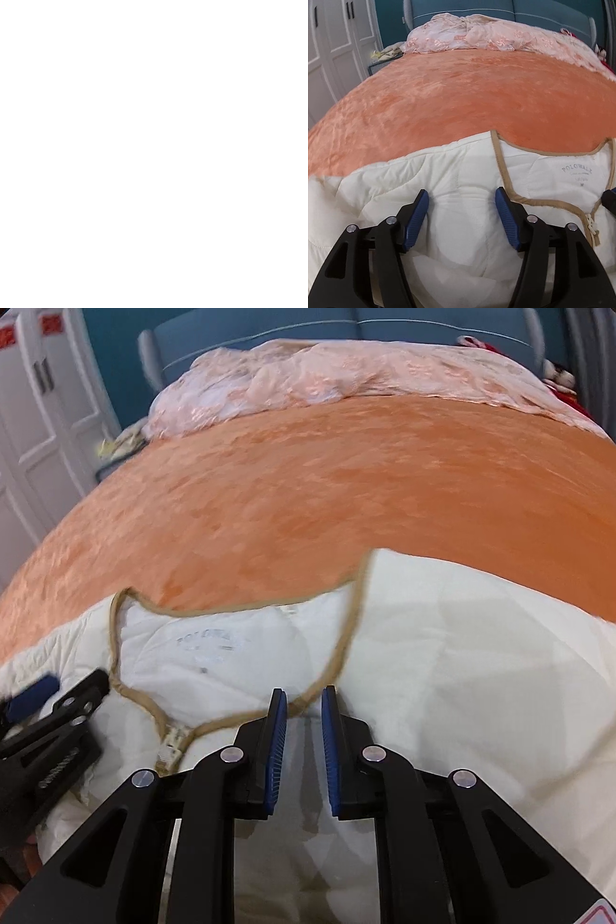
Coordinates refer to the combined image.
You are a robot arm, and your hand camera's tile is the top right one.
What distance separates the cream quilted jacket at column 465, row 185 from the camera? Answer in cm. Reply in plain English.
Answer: 11.9 cm.
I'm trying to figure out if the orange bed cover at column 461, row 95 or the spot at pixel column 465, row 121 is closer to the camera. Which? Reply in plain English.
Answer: That would be the spot at pixel column 465, row 121.
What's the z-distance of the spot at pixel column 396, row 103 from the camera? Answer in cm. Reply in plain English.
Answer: Close to 24.6 cm.
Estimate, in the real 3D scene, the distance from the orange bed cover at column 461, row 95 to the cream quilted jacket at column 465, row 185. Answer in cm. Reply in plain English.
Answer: Just about 17.9 cm.
